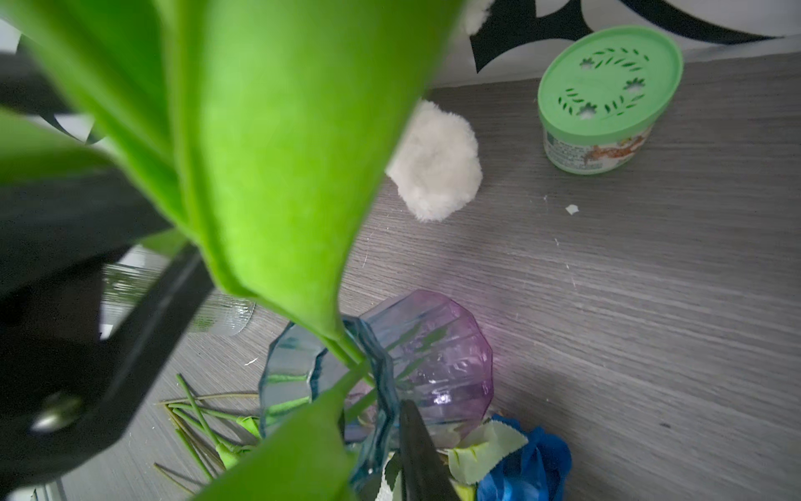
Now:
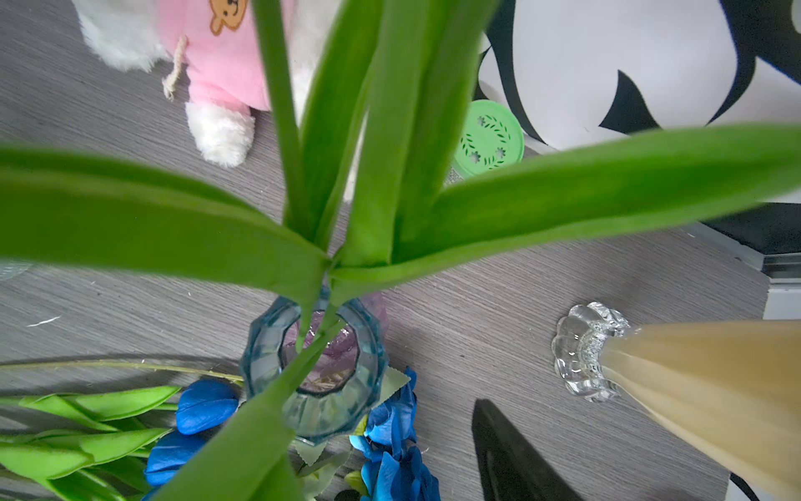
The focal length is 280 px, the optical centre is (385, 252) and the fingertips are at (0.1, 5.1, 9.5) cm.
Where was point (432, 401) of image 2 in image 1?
[609, 498]
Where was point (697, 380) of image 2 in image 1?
out of view
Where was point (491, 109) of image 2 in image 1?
[602, 41]
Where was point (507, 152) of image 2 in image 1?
[649, 79]
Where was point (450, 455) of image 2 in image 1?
out of view
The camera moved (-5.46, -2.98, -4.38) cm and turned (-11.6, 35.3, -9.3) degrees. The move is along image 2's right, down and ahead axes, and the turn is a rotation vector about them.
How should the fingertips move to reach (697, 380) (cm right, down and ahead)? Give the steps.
In image 1: out of view, so can't triangulate
Depth by eye: about 17.7 cm
Right of the camera: about 19.8 cm
Down from the camera: about 7.5 cm
Offset = (right, down, depth) - fingertips = (19.8, 7.5, 17.7) - (0.1, 5.1, 9.5) = (19.7, 2.4, 8.2) cm
Between the fingers? no
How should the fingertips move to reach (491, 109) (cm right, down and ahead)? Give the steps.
In image 1: (602, 41)
Lens distortion: small
Without the rotation = (602, 41) rotated by (11.6, -35.3, 9.3) degrees = (440, 34)
Shift in y = 34 - 109 = -75 px
Pixels from centre = 34 - 252 = -218 px
Depth = (focal length * move down - pixels from centre * move ahead) / shift = (280 * (-2.98) - (-218) * (-4.38)) / (-75) = (-834.4 - 954.84) / (-75) = -1789.24 / (-75) = 23.9 cm
Right of the camera: about 9.1 cm
Down from the camera: about -11.4 cm
Offset = (right, down, depth) - fingertips = (9.1, -11.4, 23.9) - (0.1, 5.1, 9.5) = (9.0, -16.5, 14.4) cm
Between the fingers? no
